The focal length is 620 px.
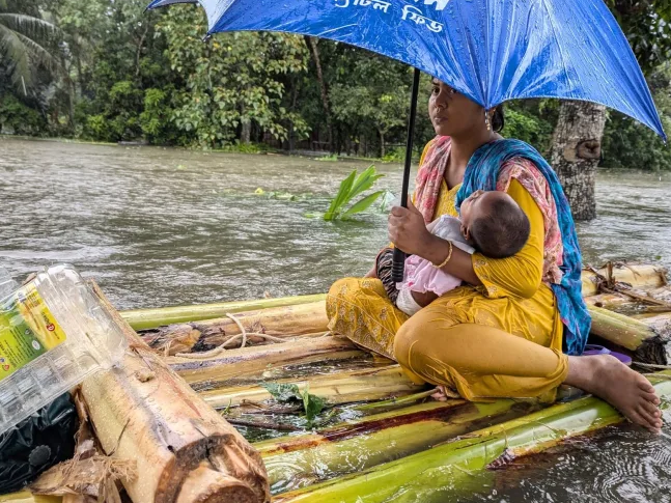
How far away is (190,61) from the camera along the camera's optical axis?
18.7 metres

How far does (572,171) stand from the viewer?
7.03 m

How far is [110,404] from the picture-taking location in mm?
1616

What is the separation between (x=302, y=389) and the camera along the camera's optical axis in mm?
2141

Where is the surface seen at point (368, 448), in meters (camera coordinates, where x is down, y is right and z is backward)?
(0.58, 0.10, -1.82)

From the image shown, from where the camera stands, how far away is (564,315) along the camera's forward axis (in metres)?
2.35

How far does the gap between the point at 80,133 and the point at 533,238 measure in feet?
77.0

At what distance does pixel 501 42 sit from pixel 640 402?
138 cm

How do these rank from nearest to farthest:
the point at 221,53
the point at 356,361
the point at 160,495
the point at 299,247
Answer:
the point at 160,495
the point at 356,361
the point at 299,247
the point at 221,53

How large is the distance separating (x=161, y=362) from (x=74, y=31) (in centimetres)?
2407

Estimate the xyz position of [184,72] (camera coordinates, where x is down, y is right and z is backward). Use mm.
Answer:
(-5406, -4547, -19284)

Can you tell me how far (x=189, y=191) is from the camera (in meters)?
9.07

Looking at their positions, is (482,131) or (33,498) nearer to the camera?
(33,498)

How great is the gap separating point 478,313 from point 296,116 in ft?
58.9

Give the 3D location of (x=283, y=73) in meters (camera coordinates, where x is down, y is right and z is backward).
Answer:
(-5.22, -1.50, -18.56)

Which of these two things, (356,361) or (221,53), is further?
(221,53)

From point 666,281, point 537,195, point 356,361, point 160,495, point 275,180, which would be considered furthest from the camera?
point 275,180

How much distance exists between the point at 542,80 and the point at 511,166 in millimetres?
478

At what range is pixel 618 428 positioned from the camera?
87.8 inches

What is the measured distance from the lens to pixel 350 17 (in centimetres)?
173

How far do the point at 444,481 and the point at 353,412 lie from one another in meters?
0.46

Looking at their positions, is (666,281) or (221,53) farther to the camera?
(221,53)

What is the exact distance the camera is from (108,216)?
661 centimetres
